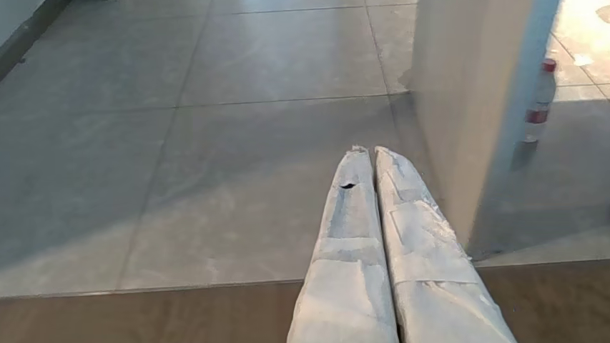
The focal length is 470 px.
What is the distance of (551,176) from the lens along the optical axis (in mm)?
1071

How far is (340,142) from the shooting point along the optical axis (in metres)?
1.217

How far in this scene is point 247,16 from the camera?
1837 millimetres

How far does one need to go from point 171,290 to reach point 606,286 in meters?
0.839

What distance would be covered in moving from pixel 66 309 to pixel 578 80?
57.50 inches

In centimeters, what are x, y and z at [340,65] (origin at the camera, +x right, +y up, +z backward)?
(11.2, 34.0, -151.3)

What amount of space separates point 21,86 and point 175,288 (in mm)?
1030

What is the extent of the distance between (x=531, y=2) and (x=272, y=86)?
38.10 inches

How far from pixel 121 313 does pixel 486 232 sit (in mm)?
702

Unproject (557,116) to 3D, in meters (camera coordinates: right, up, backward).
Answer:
(0.691, 0.152, -1.243)

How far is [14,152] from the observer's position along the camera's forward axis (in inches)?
50.51

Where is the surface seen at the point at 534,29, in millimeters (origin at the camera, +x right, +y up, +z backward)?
(285, 177, -569)

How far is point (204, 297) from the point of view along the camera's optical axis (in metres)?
0.895

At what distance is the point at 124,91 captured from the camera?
147.5 centimetres

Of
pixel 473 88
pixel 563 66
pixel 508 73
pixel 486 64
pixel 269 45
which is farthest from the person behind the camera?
pixel 269 45

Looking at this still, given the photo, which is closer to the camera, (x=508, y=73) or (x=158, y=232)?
(x=508, y=73)

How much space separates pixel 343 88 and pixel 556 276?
0.795 meters

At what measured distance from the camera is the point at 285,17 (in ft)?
5.922

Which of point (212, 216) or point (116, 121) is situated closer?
point (212, 216)

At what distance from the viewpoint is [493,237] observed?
0.955 meters

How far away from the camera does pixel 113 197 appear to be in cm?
112.2

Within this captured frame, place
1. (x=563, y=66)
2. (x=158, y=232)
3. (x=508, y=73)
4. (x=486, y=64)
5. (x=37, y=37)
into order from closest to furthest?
(x=508, y=73)
(x=486, y=64)
(x=158, y=232)
(x=563, y=66)
(x=37, y=37)

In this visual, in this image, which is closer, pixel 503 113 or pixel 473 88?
pixel 503 113
